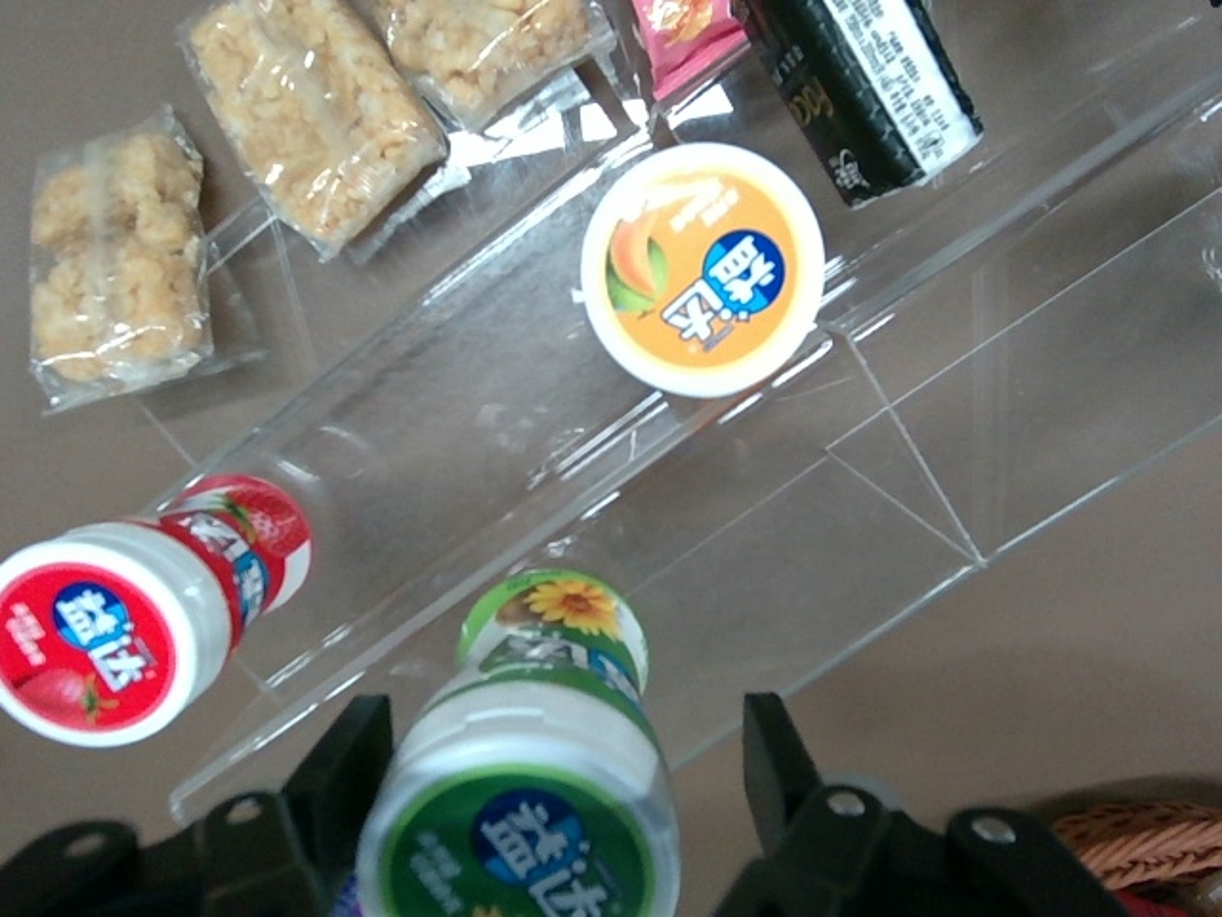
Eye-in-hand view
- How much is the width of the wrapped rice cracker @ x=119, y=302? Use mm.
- 66 millimetres.
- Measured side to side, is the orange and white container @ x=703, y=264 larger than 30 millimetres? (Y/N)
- Y.
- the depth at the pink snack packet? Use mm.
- 253 millimetres.
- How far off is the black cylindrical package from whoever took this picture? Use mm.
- 181 millimetres.
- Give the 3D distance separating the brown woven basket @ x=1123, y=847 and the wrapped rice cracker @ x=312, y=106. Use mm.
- 458 millimetres.
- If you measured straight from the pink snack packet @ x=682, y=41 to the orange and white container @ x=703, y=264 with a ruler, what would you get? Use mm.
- 137 millimetres.
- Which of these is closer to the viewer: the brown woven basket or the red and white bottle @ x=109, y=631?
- The red and white bottle.
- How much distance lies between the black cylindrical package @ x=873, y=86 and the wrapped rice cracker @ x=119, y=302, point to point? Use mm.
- 274 millimetres.
